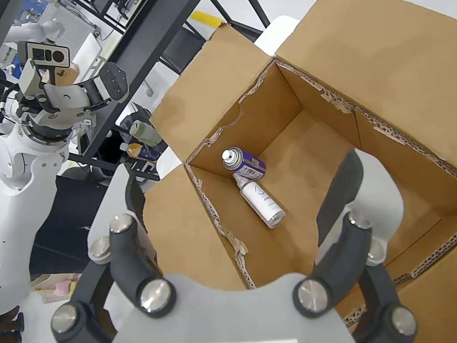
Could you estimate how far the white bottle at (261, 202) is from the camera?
about 381 millimeters
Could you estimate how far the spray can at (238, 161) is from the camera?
about 372 millimeters
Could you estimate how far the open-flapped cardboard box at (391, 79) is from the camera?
about 218 millimeters
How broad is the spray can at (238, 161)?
about 41 millimeters
